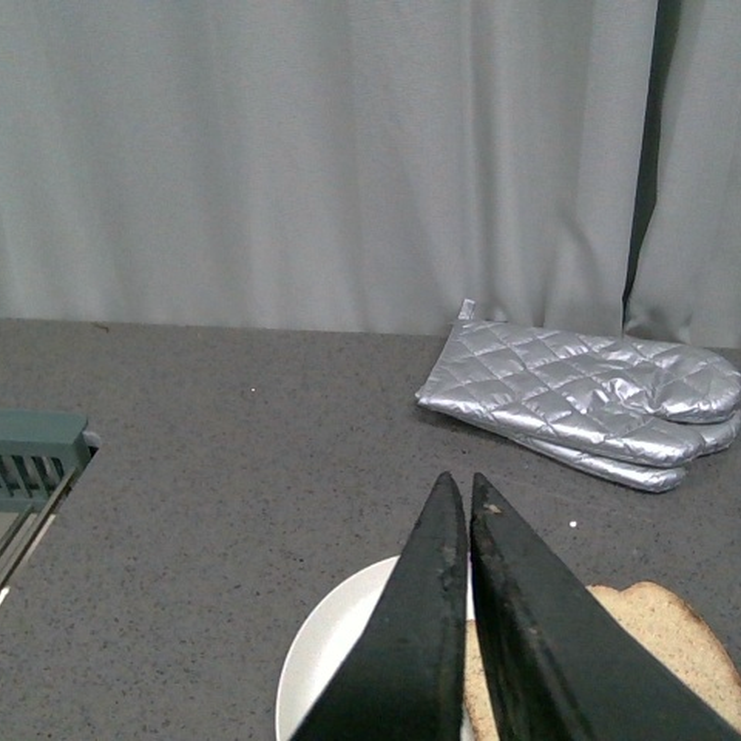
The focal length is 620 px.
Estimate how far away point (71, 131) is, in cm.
56.0
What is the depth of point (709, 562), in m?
0.422
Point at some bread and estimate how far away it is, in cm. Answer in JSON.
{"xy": [658, 618], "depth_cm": 33.9}
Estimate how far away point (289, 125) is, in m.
0.548
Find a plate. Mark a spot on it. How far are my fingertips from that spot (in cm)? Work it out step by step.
Where the fingertips would meet: at (457, 491), depth ≈ 10.2 cm
Plate: at (335, 624), depth ≈ 35.8 cm
Forward = object depth − fingertip depth = 35.8 − 10.2 = 25.6 cm
Right of the fingertips ≈ -4.5 cm
Down from the fingertips ≈ 12.4 cm
Distance = √(forward² + right² + down²) = √(25.6² + (-4.5)² + 12.4²) = 28.8 cm
